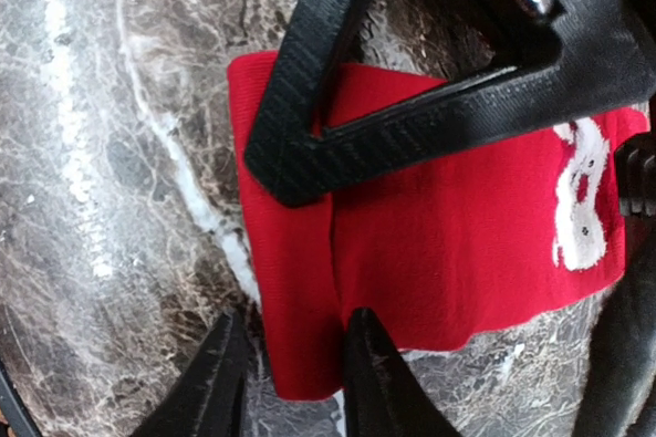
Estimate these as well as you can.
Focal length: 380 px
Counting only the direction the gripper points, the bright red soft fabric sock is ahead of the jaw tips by 25 mm.
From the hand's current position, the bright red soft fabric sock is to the right.
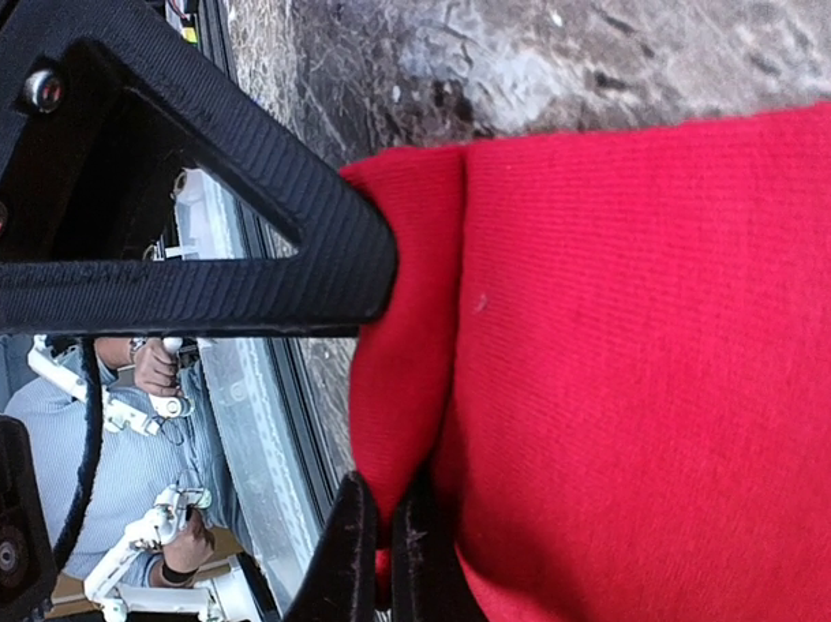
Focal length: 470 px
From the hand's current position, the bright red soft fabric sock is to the right.
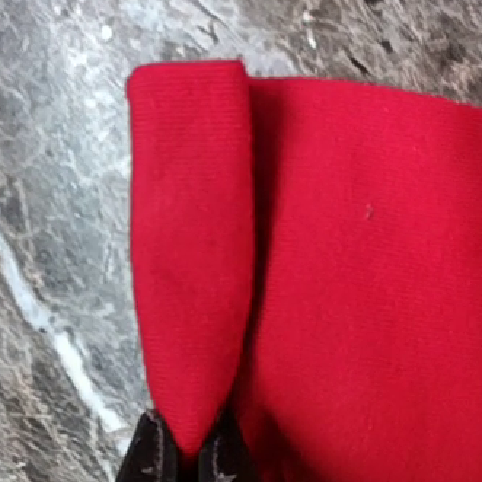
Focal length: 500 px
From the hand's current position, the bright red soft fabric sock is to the right.
